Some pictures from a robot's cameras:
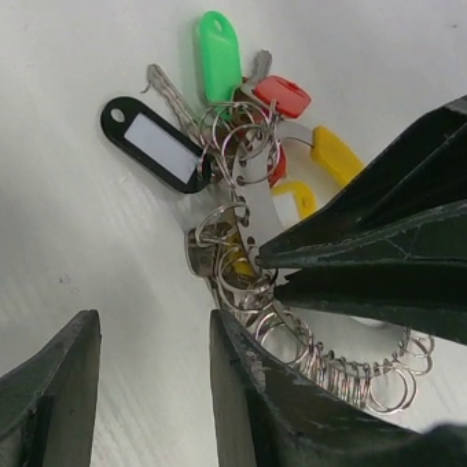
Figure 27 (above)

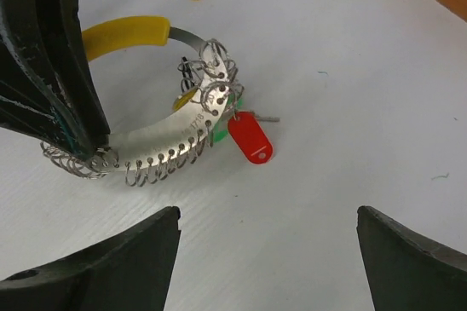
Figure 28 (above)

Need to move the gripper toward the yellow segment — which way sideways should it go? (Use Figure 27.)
right
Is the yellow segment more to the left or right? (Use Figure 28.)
left
